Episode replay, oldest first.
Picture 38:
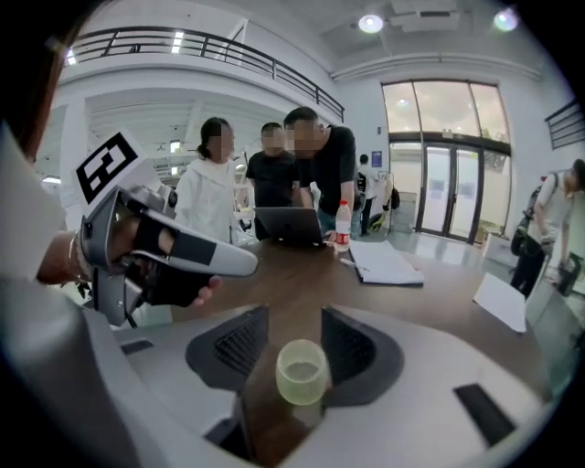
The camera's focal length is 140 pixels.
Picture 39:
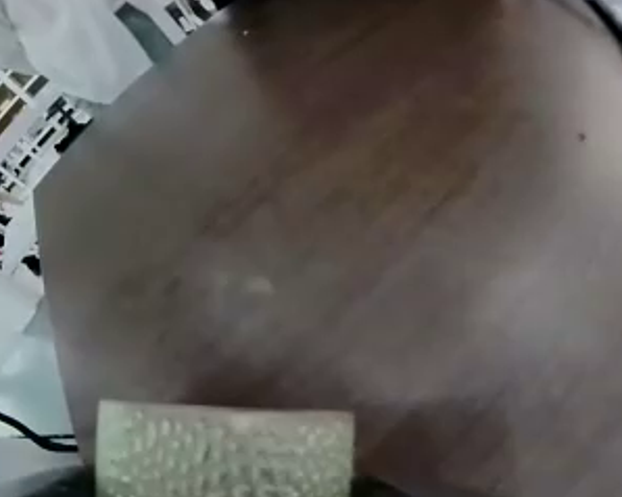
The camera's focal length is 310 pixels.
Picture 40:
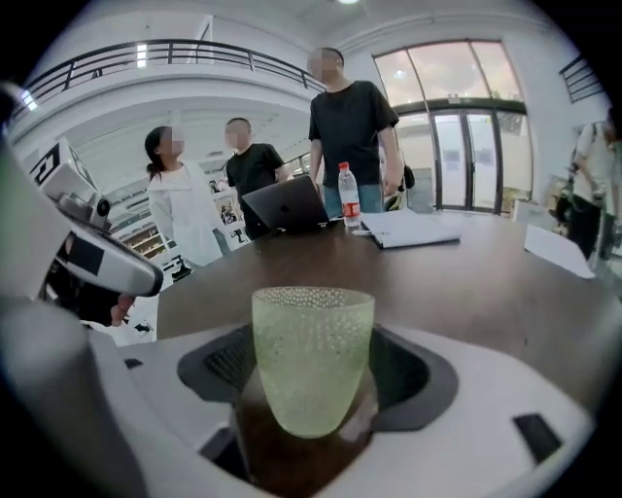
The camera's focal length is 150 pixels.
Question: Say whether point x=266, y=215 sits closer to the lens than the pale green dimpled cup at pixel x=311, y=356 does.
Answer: no

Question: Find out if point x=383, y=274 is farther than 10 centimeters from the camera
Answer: yes

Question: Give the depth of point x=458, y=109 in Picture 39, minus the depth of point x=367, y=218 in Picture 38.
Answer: -265.1 centimeters

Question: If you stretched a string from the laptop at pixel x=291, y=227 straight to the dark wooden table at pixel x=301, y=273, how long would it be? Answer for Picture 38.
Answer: 24.2 centimeters

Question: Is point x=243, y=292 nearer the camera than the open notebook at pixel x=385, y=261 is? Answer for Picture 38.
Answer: yes

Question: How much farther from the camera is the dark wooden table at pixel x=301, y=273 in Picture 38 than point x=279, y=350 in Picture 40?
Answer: 39.9 centimeters

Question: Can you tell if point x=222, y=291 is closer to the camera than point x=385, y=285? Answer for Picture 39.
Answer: no

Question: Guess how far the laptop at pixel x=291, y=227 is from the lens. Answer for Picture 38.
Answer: 63.1 centimeters

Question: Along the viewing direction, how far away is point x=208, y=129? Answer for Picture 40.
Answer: 184.9 centimeters

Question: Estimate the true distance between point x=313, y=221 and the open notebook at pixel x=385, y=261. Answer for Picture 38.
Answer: 32.4 centimeters

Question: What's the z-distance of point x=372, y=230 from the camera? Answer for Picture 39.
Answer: 15.9 centimeters

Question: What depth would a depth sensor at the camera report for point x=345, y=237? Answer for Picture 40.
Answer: 45.0 centimeters

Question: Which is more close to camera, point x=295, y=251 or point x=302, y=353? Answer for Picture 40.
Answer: point x=302, y=353

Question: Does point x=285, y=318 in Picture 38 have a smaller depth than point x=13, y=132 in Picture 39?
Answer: yes

